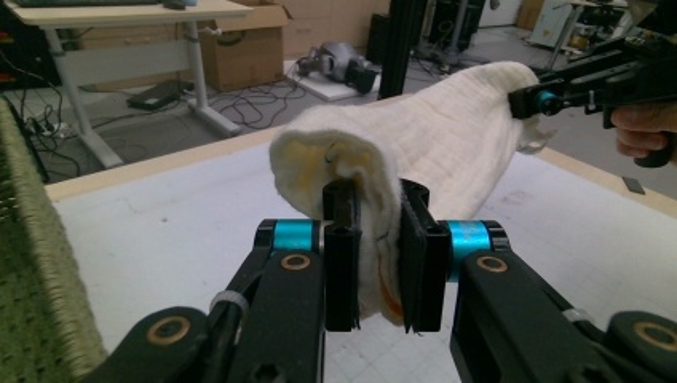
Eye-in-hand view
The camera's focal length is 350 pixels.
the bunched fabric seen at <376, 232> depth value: 9.8cm
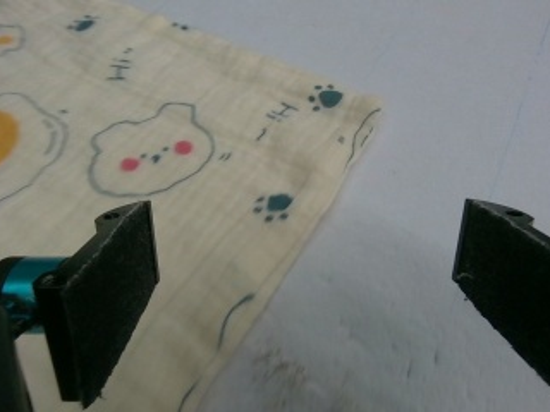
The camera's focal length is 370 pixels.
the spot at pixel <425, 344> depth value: 12.4cm
